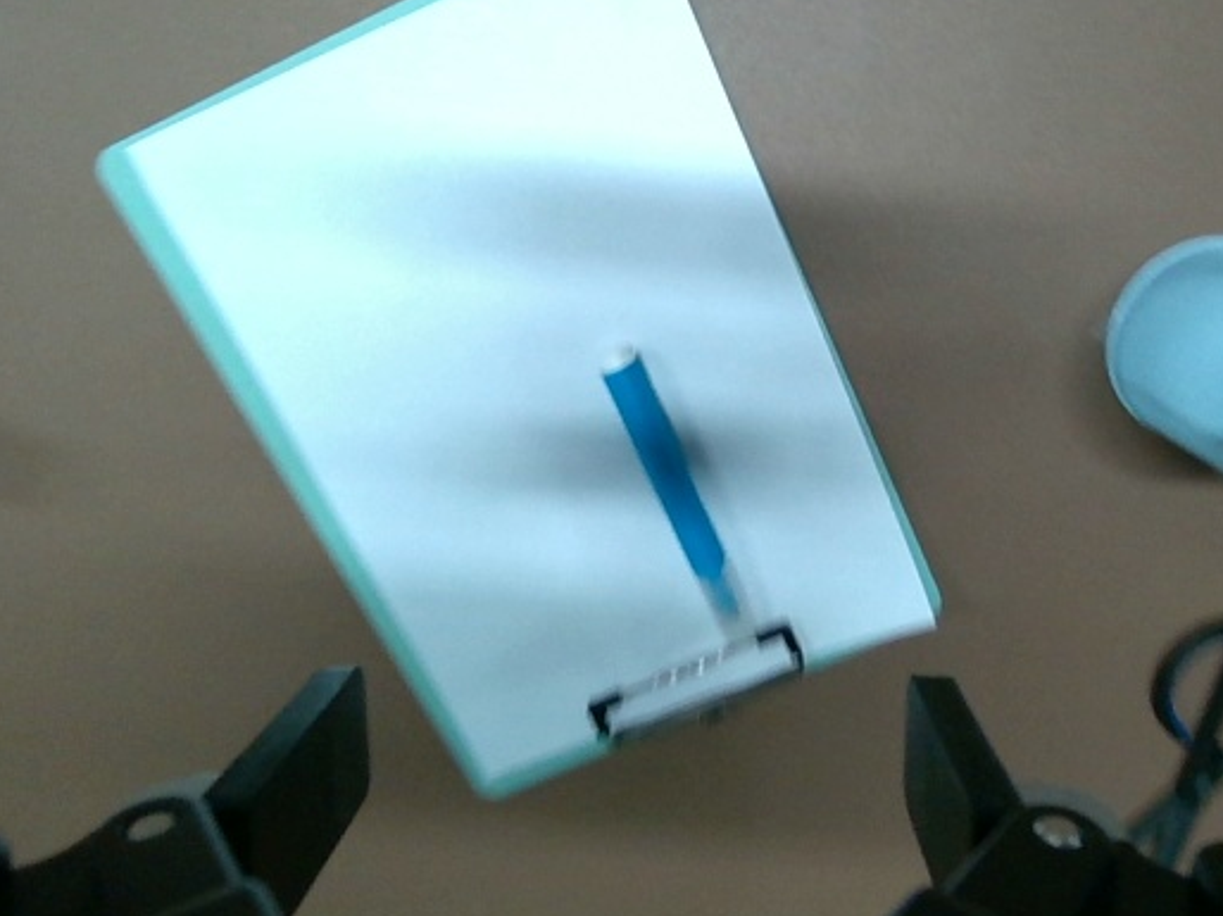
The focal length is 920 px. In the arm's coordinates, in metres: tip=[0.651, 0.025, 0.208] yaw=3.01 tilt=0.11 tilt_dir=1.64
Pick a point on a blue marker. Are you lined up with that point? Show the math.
Blue marker: at (629, 381)
Where the gripper would land: (661, 402)
Error right in the image ≈ -0.011 m
Error up in the image ≈ 0.010 m
Image right, in the arm's axes = (cos(yaw), sin(yaw)) = (cos(3.01), sin(3.01)) = (-0.991, 0.131)
Image up, in the arm's axes = (-sin(yaw), cos(yaw)) = (-0.131, -0.991)
Move = error right × image right + error up × image up = -0.011 × (-0.991, 0.131) + 0.010 × (-0.131, -0.991) = (0.010, -0.011) m
Goal = tip + move = (0.651, 0.025) + (0.010, -0.011) = (0.661, 0.014) m
Distance to move = √(0.010² + (-0.011)²) = 0.015 m
Lined up (within 0.02 m)? 0.015 < 0.02, so yes
